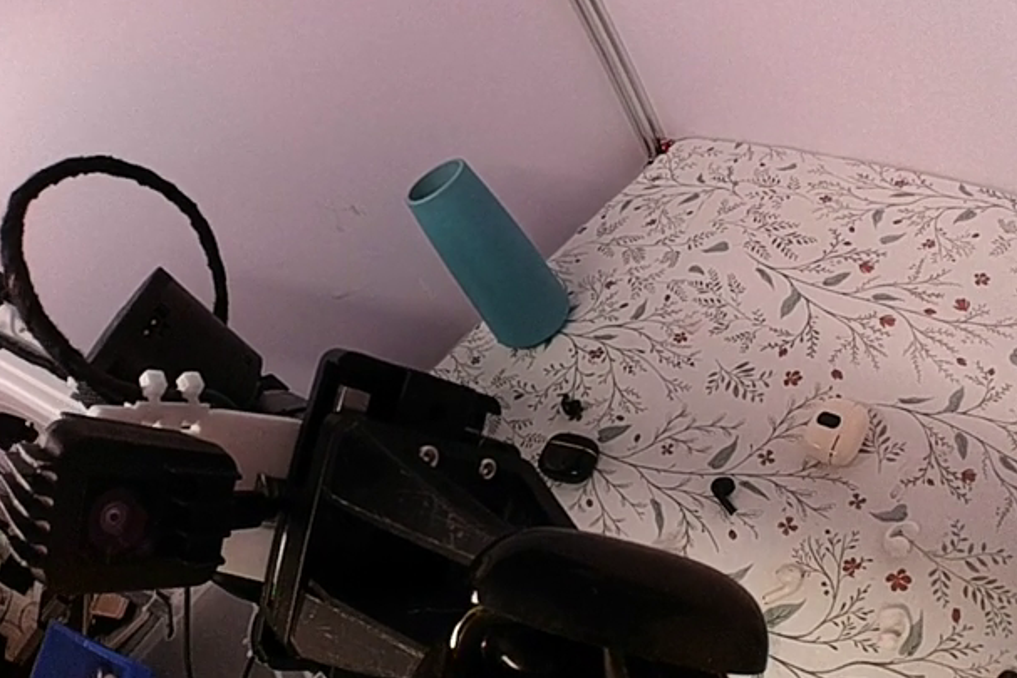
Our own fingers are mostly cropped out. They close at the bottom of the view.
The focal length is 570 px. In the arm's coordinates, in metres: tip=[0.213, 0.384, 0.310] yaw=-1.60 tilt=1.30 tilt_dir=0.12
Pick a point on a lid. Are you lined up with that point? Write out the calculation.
Lid: at (622, 600)
Where the gripper would land if lowered vertically: (530, 661)
Error right in the image ≈ 0.022 m
Error up in the image ≈ 0.003 m
Image right, in the arm's axes = (cos(yaw), sin(yaw)) = (cos(-1.60), sin(-1.60)) = (-0.029, -1.000)
Image up, in the arm's axes = (-sin(yaw), cos(yaw)) = (1.000, -0.029)
Move = error right × image right + error up × image up = 0.022 × (-0.029, -1.000) + 0.003 × (1.000, -0.029) = (0.002, -0.022) m
New position = tip + move = (0.213, 0.384) + (0.002, -0.022) = (0.215, 0.362) m
Length of the move = √(0.002² + (-0.022)²) = 0.022 m
Lined up (within 0.02 m)? 0.022 ≥ 0.02, so no
